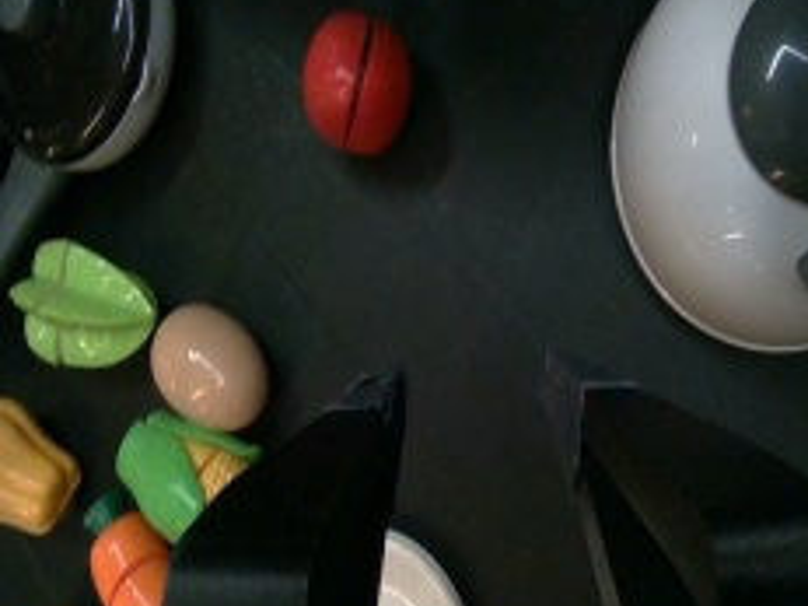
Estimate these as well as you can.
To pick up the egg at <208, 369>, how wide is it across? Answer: Roughly 5.2 cm.
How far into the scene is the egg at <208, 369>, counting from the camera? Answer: Roughly 25.1 cm.
